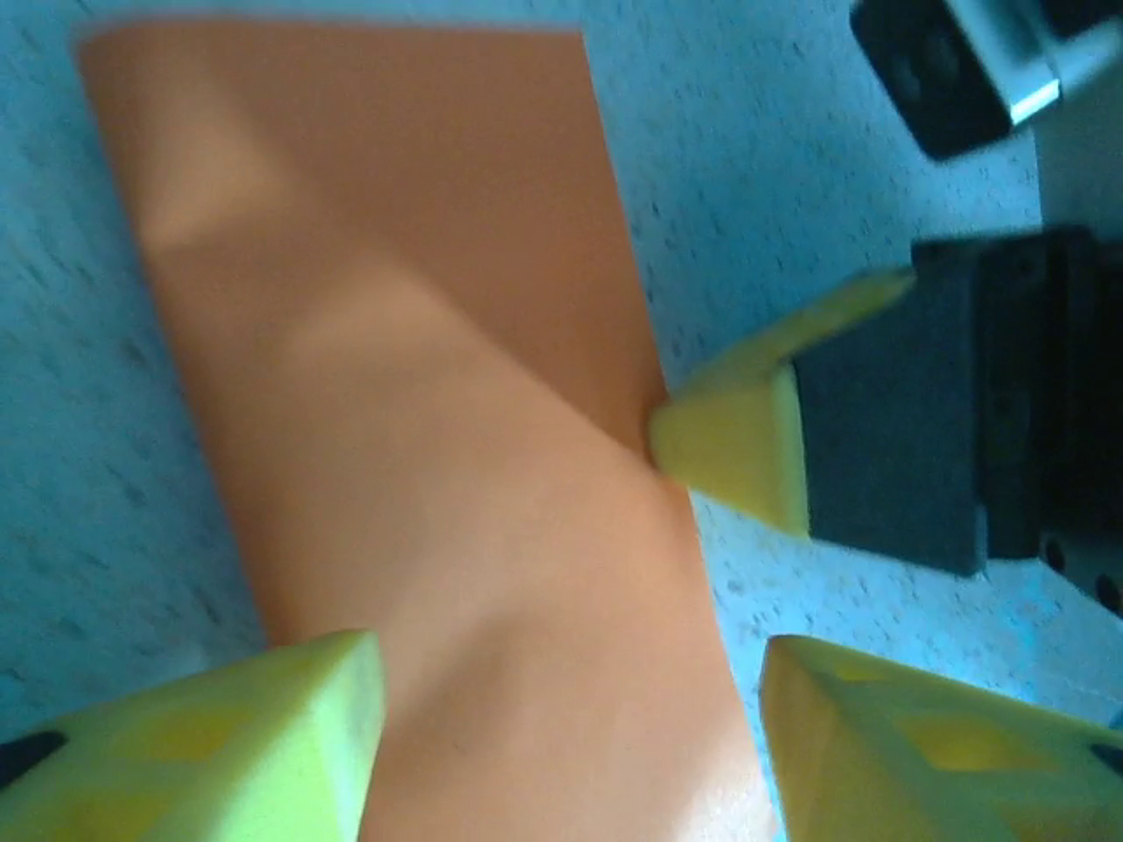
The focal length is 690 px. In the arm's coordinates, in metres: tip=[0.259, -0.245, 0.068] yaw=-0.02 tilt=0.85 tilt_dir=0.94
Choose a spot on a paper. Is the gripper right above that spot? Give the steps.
Paper: at (422, 404)
Spot straight below the gripper: (434, 633)
Offset right in the picture ≈ -0.006 m
Offset up in the picture ≈ 0.045 m
Picture right, in the arm's axes = (cos(yaw), sin(yaw)) = (cos(-0.02), sin(-0.02)) = (1.000, -0.020)
Picture up, in the arm's axes = (-sin(yaw), cos(yaw)) = (0.020, 1.000)
Move = offset right × picture right + offset up × picture up = -0.006 × (1.000, -0.020) + 0.045 × (0.020, 1.000) = (-0.005, 0.045) m
Goal = tip + move = (0.259, -0.245) + (-0.005, 0.045) = (0.254, -0.200) m
Distance to move = √((-0.005)² + 0.045²) = 0.045 m
Lined up (within 0.02 m)? 0.045 ≥ 0.02, so no
